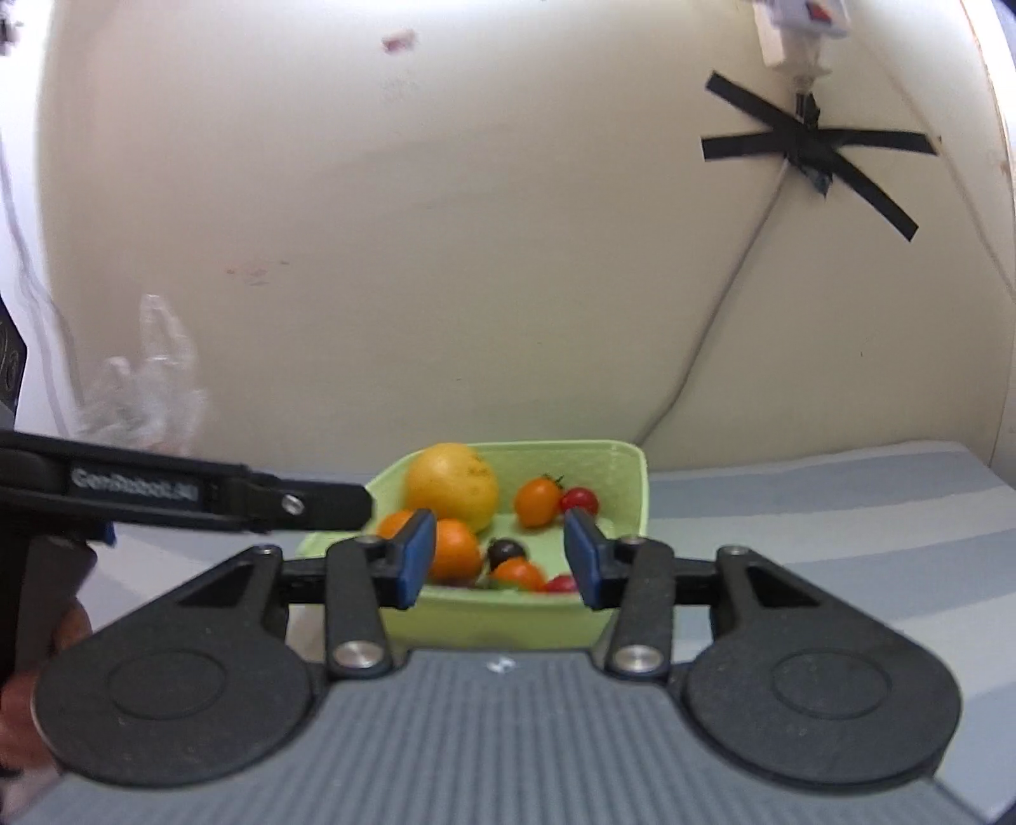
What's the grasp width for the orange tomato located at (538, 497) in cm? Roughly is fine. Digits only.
3
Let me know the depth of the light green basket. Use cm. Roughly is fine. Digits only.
19
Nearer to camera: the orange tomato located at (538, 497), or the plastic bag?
orange tomato
